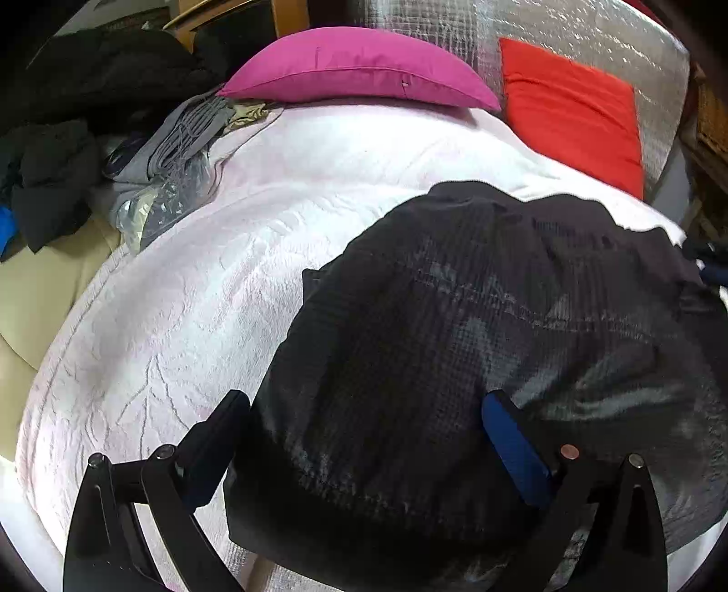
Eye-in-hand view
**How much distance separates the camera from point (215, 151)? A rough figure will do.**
350 millimetres.

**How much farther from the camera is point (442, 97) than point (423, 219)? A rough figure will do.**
103 millimetres.

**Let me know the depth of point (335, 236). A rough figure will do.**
254 millimetres.

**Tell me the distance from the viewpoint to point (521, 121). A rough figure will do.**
417 millimetres.

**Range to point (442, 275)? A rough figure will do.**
137 millimetres.

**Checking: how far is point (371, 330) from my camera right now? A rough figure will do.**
121 millimetres.

